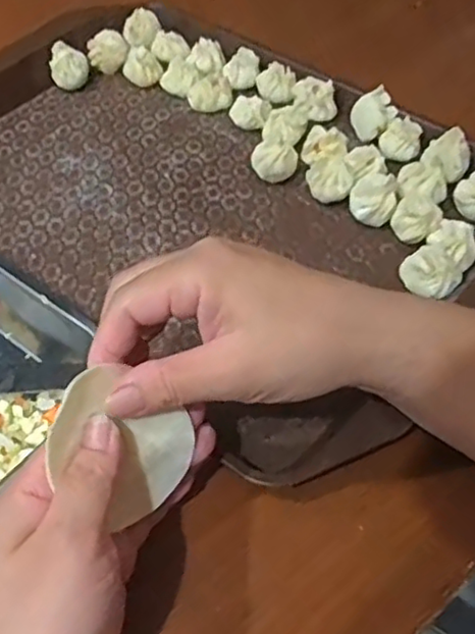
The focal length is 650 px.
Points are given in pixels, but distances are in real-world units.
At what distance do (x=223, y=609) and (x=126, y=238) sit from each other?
24.7 centimetres

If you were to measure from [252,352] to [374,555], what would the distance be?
0.132 meters

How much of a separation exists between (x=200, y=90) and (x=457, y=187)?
203 millimetres

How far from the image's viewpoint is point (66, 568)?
0.719 feet

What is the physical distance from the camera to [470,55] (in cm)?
61.9

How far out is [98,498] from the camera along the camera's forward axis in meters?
0.241

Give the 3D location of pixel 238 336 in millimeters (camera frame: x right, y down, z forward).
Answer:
(0, 8, 254)

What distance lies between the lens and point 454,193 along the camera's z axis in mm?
458

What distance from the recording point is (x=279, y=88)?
0.528 m

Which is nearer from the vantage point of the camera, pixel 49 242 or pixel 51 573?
pixel 51 573

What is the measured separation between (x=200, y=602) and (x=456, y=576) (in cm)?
12.4

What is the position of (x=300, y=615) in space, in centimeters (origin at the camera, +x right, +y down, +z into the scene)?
(2.9, 13.9, 29.4)

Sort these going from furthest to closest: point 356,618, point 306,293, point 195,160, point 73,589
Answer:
1. point 195,160
2. point 356,618
3. point 306,293
4. point 73,589

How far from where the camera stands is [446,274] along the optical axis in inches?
15.61

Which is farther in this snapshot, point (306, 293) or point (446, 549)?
point (446, 549)

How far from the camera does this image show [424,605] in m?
0.302

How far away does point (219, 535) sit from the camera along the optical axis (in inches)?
12.51

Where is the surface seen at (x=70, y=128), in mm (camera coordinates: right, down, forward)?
(-129, -143, 511)

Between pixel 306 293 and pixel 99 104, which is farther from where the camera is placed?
pixel 99 104

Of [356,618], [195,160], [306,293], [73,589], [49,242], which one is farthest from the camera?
[195,160]

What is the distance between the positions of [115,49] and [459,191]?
11.49 inches

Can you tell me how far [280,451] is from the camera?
0.345 m

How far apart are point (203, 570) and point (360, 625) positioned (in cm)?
7.8
